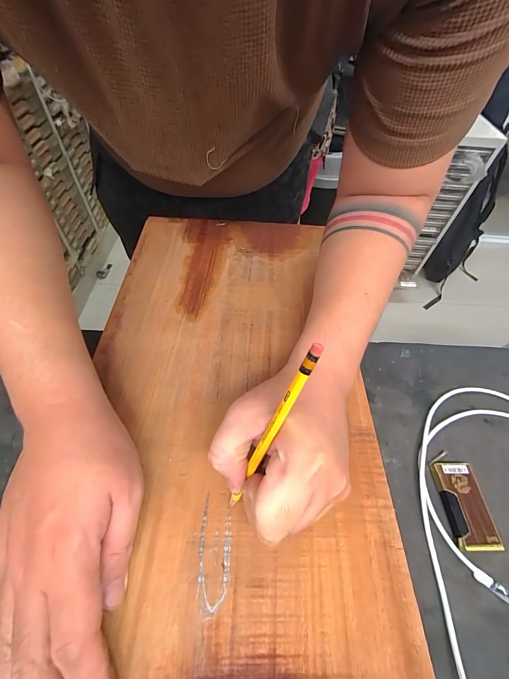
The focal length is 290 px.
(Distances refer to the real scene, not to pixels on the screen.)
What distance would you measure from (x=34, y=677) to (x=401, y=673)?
21.7cm

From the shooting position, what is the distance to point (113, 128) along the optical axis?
25.0 centimetres

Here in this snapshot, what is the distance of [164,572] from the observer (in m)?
0.20

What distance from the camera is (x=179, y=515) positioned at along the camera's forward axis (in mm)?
226

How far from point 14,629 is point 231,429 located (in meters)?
0.16

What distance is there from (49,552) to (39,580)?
0.01 metres

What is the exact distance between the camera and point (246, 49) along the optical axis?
185 mm

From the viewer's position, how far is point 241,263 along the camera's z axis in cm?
40.6

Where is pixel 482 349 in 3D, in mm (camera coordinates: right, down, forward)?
(306, 13, 385)

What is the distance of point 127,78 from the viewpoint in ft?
0.69

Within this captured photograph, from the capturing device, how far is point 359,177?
325 millimetres

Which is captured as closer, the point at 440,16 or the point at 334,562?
the point at 440,16

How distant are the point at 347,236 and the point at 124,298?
27.0 cm

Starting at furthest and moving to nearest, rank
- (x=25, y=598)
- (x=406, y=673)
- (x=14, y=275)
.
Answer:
1. (x=14, y=275)
2. (x=406, y=673)
3. (x=25, y=598)

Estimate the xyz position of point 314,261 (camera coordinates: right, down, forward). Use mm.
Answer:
(87, -113, 419)

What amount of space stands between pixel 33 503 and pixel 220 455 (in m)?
0.12

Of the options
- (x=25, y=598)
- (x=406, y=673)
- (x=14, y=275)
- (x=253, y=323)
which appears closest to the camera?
(x=25, y=598)

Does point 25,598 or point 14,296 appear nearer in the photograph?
point 25,598

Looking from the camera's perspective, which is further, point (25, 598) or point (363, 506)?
point (363, 506)

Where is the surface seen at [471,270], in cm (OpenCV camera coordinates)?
(125.4, -40.2, 166.3)

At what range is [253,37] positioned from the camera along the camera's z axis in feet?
0.59

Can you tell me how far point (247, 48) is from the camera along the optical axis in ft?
0.60

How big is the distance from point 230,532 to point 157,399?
13.2cm
